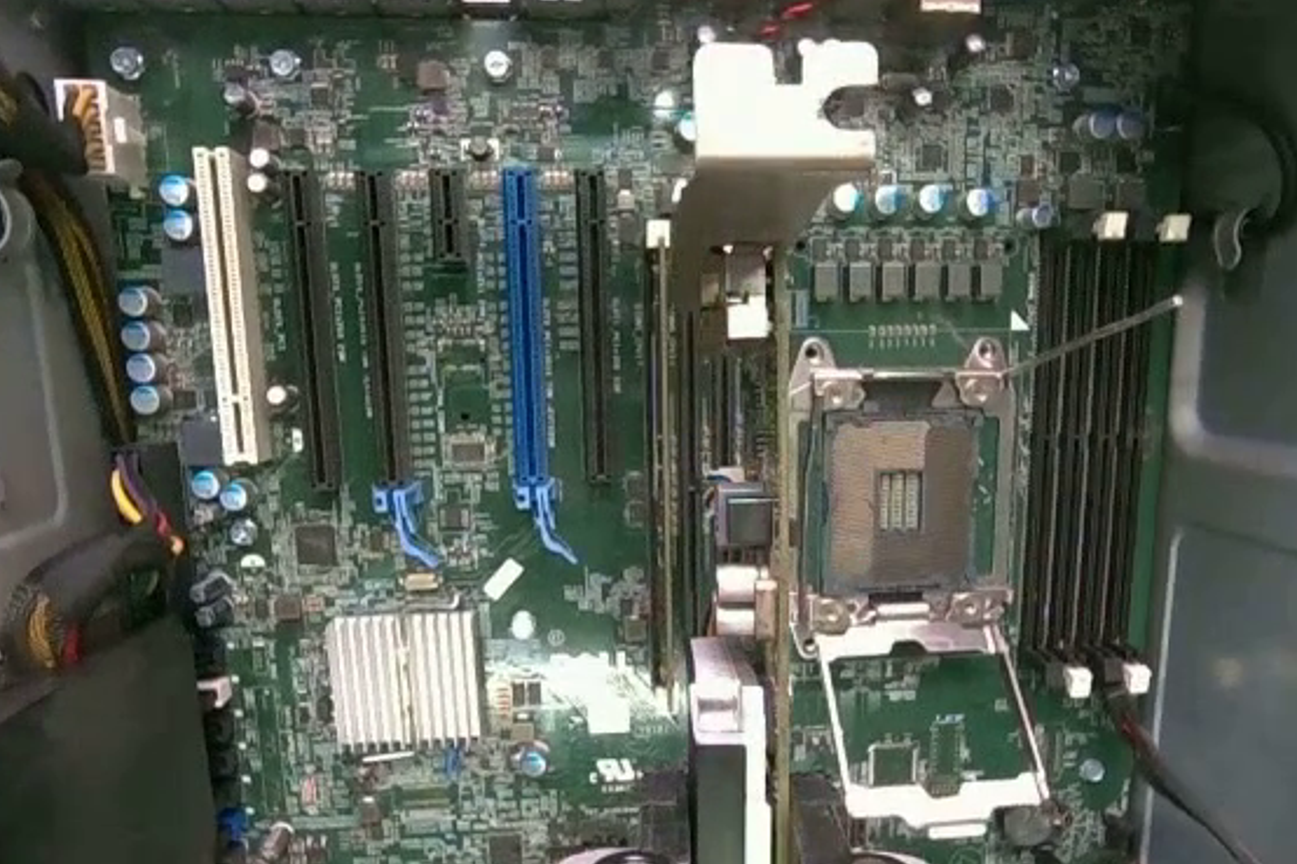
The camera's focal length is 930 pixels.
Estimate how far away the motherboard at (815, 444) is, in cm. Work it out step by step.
True span ≈ 30.5 cm
Opposite edges: (187, 481), (1162, 425)
Apparent span = √((1162 − 187)² + (481 − 425)²) = 977 px
Depth = focal length × true span ÷ apparent span = 930 × 30.5 ÷ 977 = 29.0 cm
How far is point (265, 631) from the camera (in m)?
0.283
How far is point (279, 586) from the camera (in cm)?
28.1
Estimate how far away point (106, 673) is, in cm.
21.6
